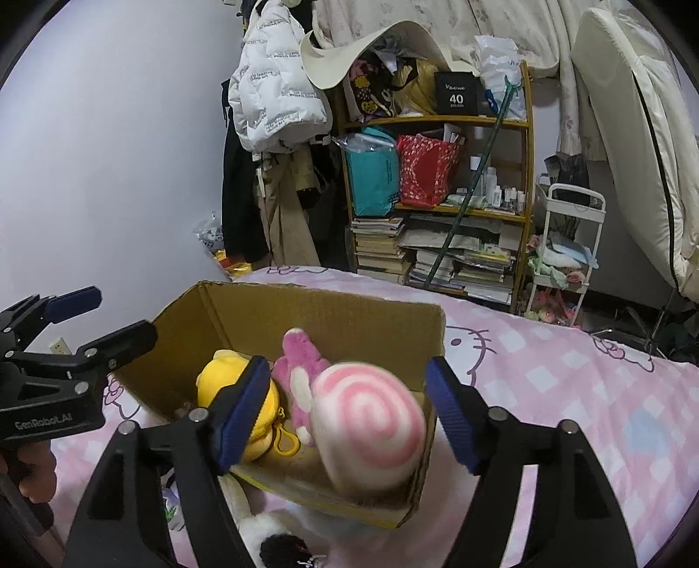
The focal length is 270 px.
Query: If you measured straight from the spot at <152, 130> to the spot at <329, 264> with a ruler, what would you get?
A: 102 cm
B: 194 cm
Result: A: 102 cm
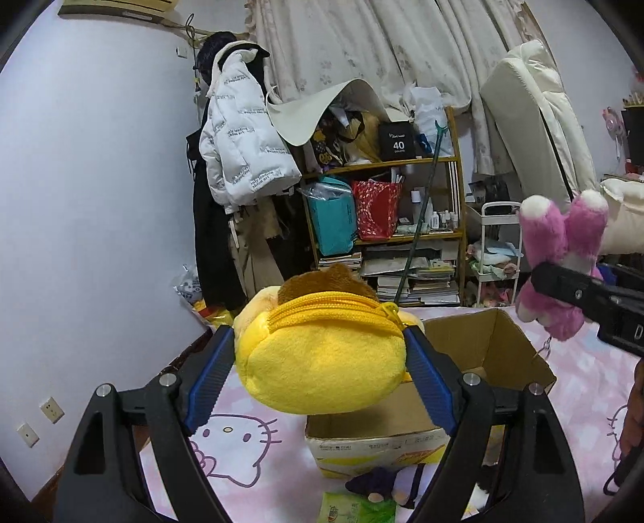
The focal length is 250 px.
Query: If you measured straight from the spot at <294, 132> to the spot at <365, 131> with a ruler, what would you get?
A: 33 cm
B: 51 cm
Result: A: 33 cm
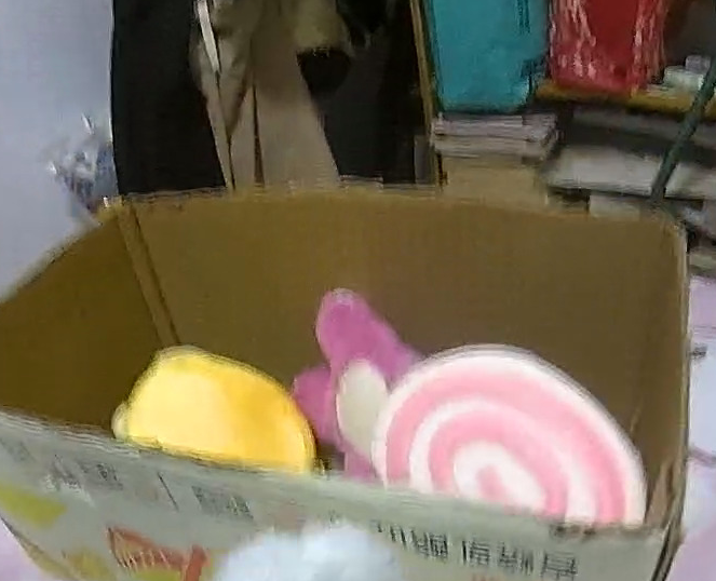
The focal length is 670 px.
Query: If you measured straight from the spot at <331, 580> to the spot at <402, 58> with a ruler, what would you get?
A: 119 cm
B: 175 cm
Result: A: 119 cm
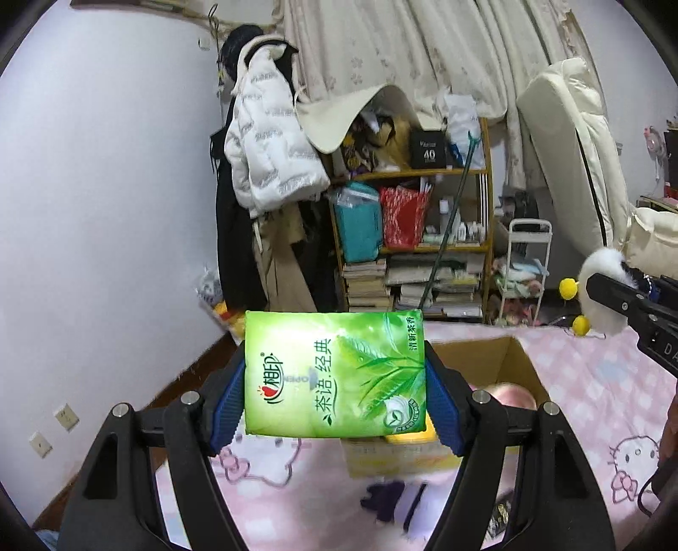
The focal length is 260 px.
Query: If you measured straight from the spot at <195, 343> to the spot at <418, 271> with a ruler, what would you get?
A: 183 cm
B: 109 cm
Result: B: 109 cm
